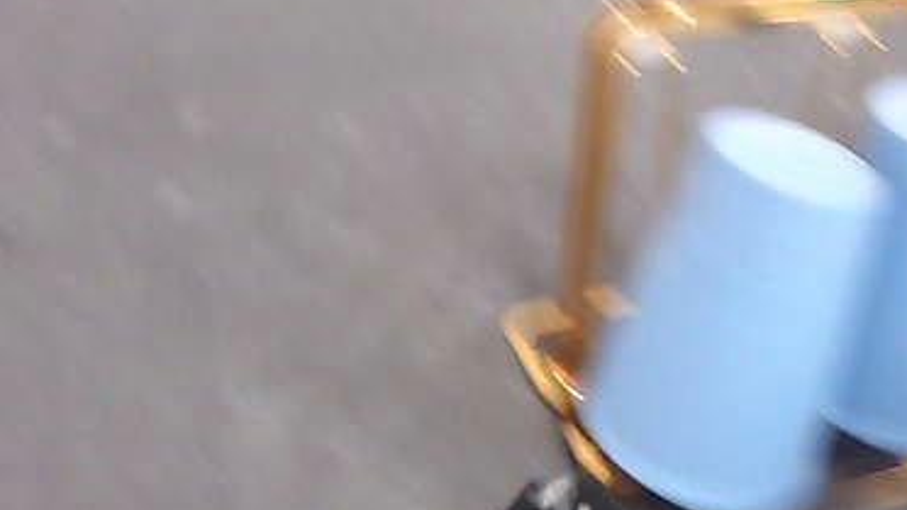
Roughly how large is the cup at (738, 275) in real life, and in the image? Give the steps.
Physical span ≈ 12.9 cm
Opposite edges: (687, 506), (774, 116)
Span in the image = √((774 - 687)² + (506 - 116)²) = 400 px
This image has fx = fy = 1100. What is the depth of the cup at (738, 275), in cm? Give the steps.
Distance from the camera = focal length · physical span / span in the image = 1100 · 12.9 / 400 = 35.5 cm
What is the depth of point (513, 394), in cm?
45.5
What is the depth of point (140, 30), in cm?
65.4
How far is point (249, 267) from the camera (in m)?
0.500
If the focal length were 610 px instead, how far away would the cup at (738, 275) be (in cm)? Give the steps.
Distance from the camera = focal length · physical span / span in the image = 610 · 12.9 / 400 = 19.7 cm
